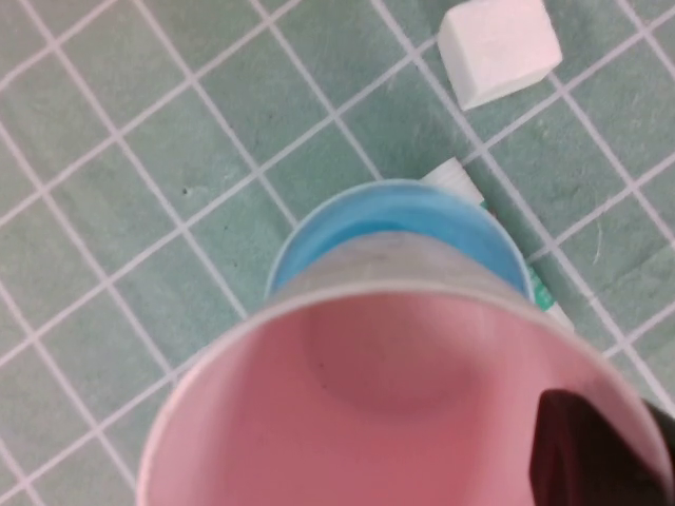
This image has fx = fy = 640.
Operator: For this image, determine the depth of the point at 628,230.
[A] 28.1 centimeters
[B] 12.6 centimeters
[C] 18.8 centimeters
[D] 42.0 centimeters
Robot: A
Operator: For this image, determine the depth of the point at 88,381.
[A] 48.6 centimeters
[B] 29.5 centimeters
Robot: B
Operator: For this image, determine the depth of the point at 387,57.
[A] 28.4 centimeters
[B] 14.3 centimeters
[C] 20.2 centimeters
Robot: A
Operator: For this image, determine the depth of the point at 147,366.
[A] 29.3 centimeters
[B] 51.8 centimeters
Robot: A
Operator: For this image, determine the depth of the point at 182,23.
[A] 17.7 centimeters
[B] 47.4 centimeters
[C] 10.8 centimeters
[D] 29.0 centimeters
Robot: D
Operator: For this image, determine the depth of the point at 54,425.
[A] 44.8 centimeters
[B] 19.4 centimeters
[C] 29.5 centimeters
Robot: C
